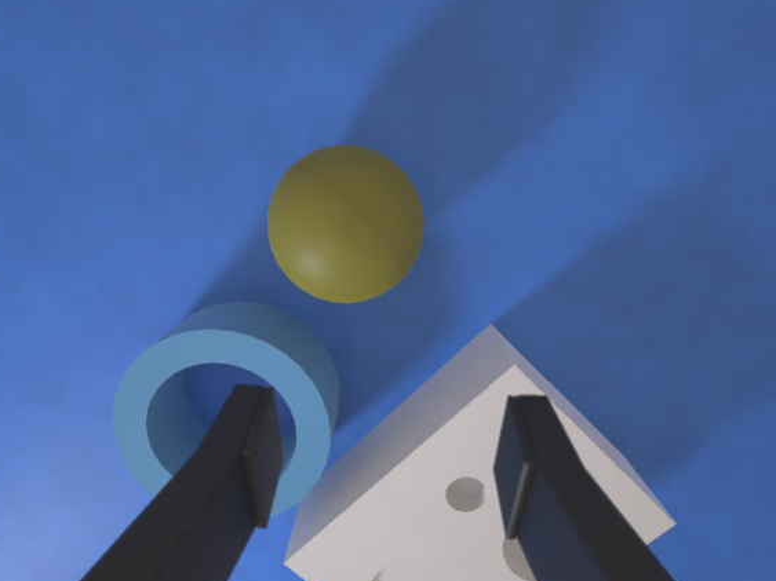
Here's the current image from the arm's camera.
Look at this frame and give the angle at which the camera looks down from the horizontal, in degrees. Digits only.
75
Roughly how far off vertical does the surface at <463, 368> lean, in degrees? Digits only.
0
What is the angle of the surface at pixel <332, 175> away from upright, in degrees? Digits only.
49
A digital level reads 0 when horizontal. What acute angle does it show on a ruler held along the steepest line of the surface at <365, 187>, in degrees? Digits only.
37
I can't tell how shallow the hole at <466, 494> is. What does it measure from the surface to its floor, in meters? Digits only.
0.010
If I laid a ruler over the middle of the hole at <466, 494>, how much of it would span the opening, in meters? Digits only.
0.020
